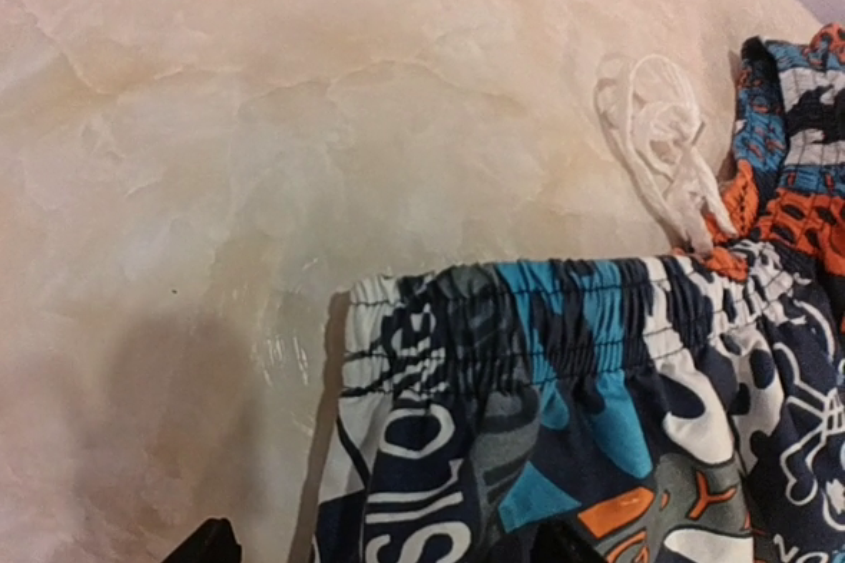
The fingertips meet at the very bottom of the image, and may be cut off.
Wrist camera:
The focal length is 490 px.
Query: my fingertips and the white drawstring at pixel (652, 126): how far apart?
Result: 0.173 m
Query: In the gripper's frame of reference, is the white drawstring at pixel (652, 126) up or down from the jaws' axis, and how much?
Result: up 0.079 m
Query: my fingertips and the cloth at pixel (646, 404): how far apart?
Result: 0.073 m
